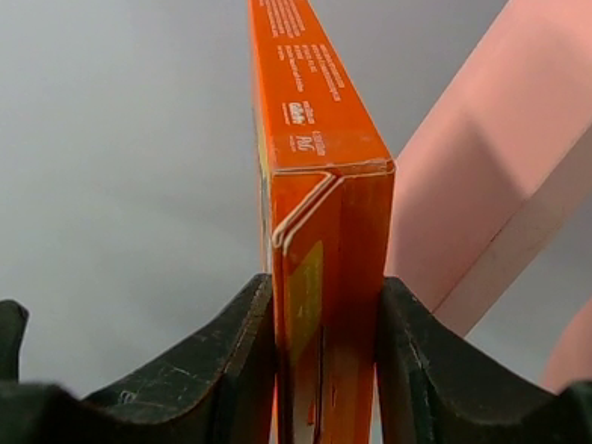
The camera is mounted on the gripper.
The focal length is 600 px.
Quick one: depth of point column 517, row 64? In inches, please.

10.0 inches.

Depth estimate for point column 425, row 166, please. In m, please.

0.303 meters.

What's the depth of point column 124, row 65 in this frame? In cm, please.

49.4 centimeters.

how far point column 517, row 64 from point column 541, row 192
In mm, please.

97 millimeters.

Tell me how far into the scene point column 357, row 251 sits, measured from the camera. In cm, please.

12.1 centimeters.

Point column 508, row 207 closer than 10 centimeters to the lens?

Nope.

